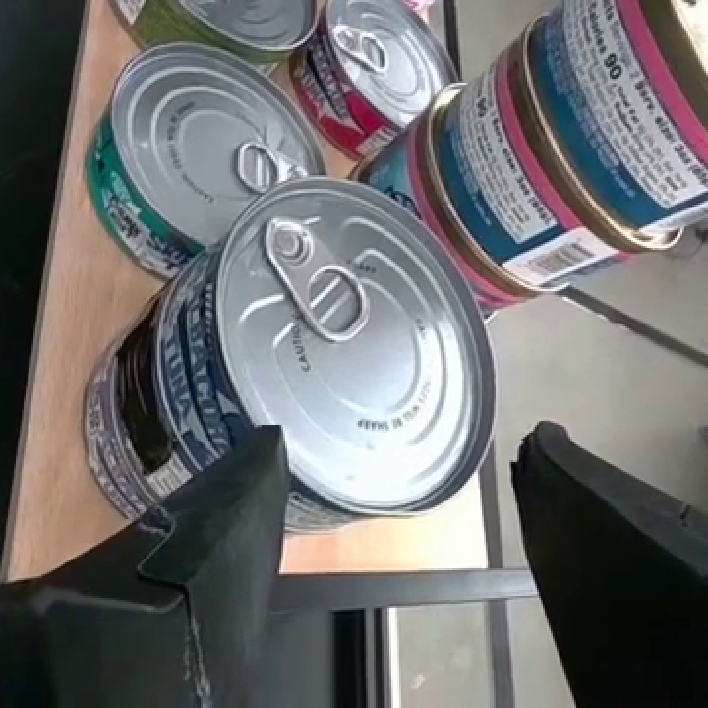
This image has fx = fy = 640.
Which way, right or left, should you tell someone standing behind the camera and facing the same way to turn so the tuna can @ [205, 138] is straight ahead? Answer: left
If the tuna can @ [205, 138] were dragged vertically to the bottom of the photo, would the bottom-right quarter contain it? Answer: no
